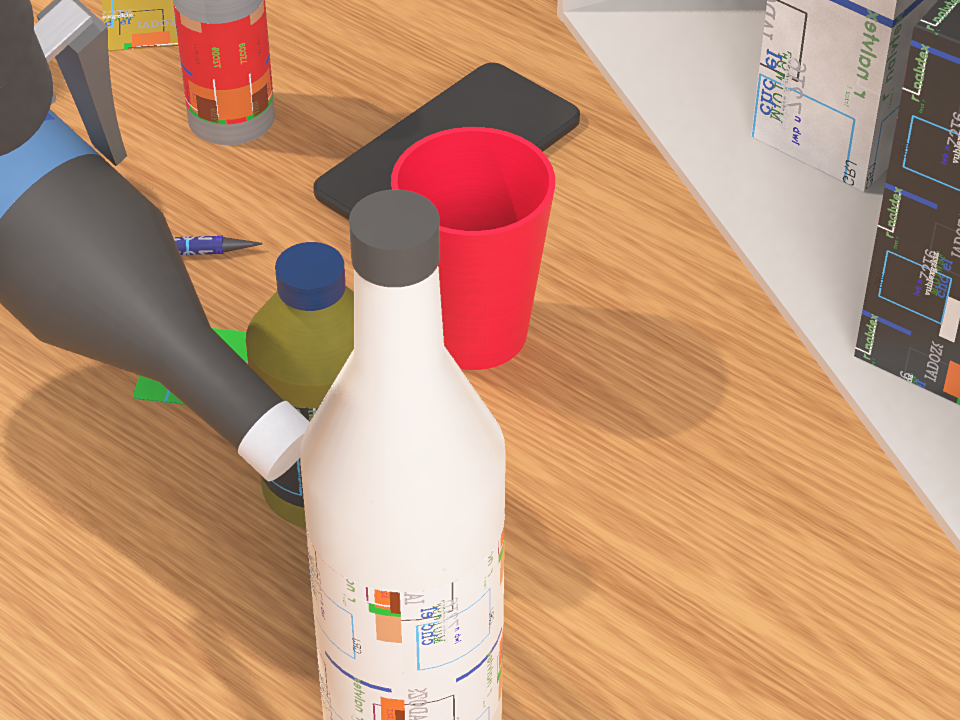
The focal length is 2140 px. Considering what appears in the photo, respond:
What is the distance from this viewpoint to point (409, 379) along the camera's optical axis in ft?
2.43

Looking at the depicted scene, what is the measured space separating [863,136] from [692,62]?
0.465ft

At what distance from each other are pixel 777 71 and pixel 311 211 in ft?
0.86

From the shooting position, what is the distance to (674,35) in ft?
4.13

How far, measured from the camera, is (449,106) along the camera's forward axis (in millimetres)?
1210

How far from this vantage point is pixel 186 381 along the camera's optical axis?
890 mm

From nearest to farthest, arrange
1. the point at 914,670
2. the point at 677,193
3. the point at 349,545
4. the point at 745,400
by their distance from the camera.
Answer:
the point at 349,545 < the point at 914,670 < the point at 745,400 < the point at 677,193

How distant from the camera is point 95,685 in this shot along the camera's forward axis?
94.2 centimetres

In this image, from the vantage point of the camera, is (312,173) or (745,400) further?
(312,173)

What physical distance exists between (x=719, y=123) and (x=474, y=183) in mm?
197

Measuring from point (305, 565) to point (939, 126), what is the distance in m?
0.35

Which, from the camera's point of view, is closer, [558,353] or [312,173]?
[558,353]

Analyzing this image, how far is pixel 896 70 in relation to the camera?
1114 millimetres

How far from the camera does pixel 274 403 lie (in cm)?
89.0

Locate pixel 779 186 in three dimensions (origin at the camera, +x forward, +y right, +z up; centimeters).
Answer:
(116.4, 16.3, 9.5)

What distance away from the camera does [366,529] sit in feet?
2.52

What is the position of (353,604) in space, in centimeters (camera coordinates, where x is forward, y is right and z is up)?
(80.3, -4.8, -9.2)
